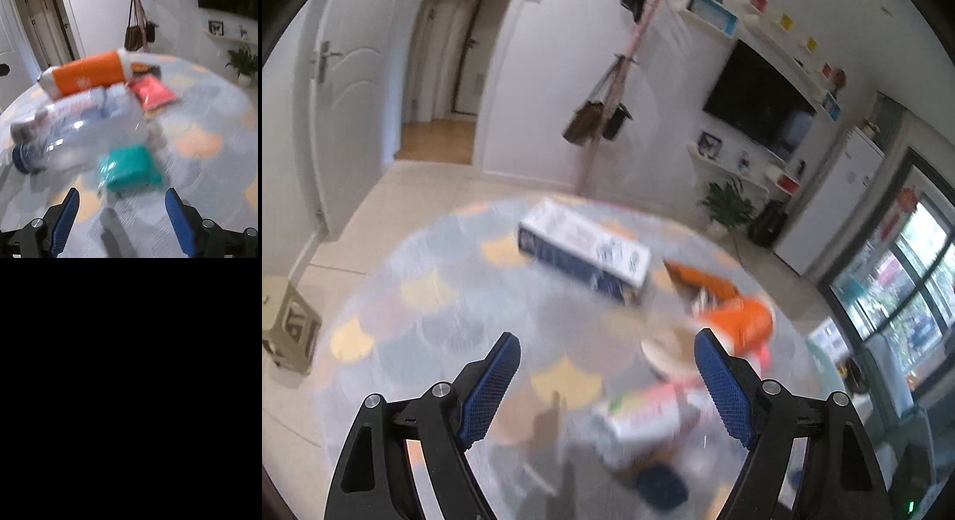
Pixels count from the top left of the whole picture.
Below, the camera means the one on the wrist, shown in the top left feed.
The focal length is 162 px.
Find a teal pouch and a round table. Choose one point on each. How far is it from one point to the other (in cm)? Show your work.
Teal pouch: at (129, 168), depth ≈ 13.5 cm
Round table: at (220, 193), depth ≈ 12.6 cm
Gap in the image plane ≈ 8.8 cm
Depth gap = 13.5 - 12.6 = 0.9 cm
Straight-line distance = sqrt(gap in the image plane^2 + depth gap^2) = sqrt(8.8^2 + 0.9^2) = 8.8 cm
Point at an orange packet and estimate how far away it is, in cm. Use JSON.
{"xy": [90, 74], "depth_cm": 18.5}
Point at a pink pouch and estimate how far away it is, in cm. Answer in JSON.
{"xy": [152, 92], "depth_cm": 20.8}
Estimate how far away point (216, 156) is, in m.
0.151
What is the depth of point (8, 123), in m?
0.297
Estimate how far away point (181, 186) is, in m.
0.141
